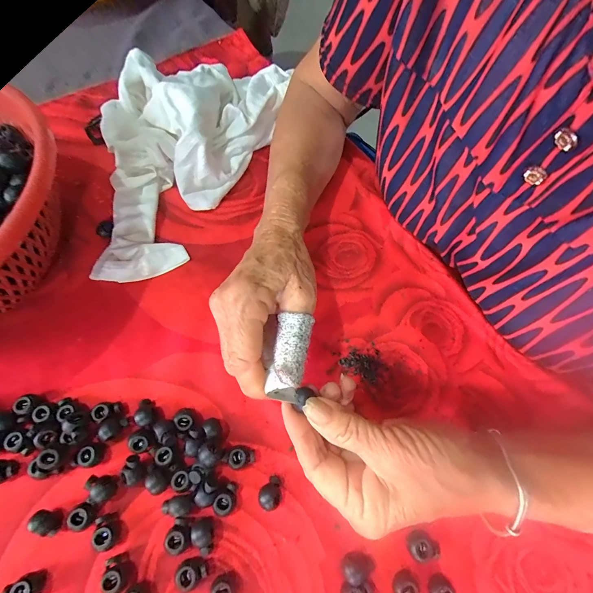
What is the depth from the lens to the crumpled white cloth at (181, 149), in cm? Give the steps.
Opposite edges: (139, 48), (139, 281)
Actual span across the view ≈ 23.0 cm
Span in pixels = 281 - 48 = 233 px
Focal length ≈ 310 px
Distance = focal length × actual span / span in pixels = 310 × 23.0 / 233 = 30.6 cm
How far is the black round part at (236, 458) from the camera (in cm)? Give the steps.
Opposite edges: (222, 457), (255, 457)
Actual span across the view ≈ 2.3 cm
Span in pixels = 255 - 222 = 33 px
Distance = focal length × actual span / span in pixels = 310 × 2.3 / 33 = 21.6 cm
